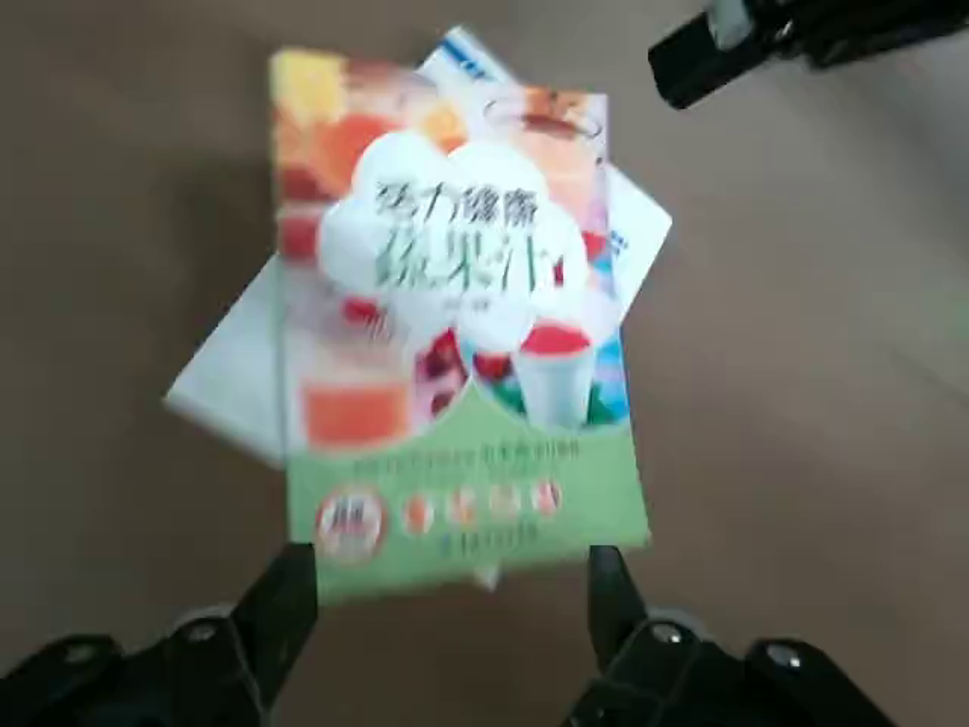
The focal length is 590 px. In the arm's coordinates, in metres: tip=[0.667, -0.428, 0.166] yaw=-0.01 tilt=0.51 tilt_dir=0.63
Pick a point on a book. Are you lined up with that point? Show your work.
Book: at (456, 402)
Going straight down, the gripper lands at: (368, 526)
Error right in the picture: about 0.039 m
Error up in the picture: about 0.056 m
Picture right, in the arm's axes = (cos(yaw), sin(yaw)) = (cos(-0.01), sin(-0.01)) = (1.000, -0.010)
Picture up, in the arm's axes = (-sin(yaw), cos(yaw)) = (0.010, 1.000)
Move = error right * picture right + error up * picture up = 0.039 * (1.000, -0.010) + 0.056 * (0.010, 1.000) = (0.040, 0.056) m
Target = tip + move = (0.667, -0.428) + (0.040, 0.056) = (0.707, -0.372) m
Length of the move = sqrt(0.040^2 + 0.056^2) = 0.069 m
Lined up (within 0.02 m)? 0.069 >= 0.02, so no
